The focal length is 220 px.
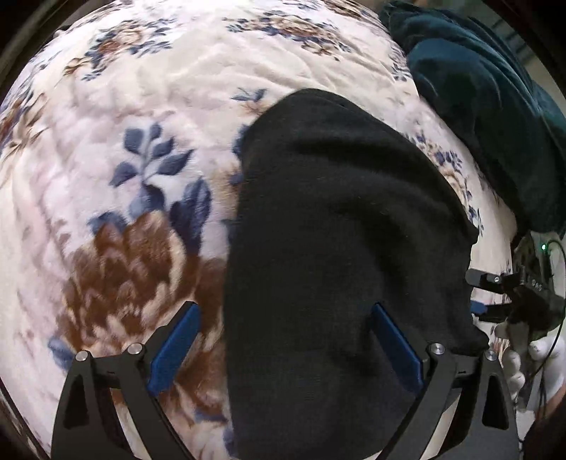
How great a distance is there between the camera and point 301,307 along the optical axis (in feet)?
0.341

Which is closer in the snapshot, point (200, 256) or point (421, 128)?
point (200, 256)

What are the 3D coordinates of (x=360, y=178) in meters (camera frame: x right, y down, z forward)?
(0.046, -0.037, 0.124)

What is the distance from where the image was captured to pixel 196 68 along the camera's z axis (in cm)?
15.4

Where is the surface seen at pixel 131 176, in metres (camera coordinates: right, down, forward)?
(-0.102, -0.042, 0.114)

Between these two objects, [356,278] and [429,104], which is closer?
[356,278]

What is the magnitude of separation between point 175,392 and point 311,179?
5.90 inches

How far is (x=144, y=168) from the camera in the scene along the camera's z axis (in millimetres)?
118

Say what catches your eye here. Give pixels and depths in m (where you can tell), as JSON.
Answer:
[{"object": "floral fleece blanket", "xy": [142, 106], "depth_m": 0.126}, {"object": "small black knitted garment", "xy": [340, 226], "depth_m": 0.117}, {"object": "dark teal cloth", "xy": [488, 106]}]

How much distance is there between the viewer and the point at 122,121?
11.7 cm

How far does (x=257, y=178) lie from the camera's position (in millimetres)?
120

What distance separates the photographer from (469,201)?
0.244 metres

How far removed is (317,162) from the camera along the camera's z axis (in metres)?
0.122

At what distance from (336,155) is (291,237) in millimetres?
60

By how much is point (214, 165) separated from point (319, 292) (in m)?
0.105

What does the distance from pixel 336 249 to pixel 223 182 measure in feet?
0.274

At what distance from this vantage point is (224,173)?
0.448ft

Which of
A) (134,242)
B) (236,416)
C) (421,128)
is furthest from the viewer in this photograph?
(421,128)
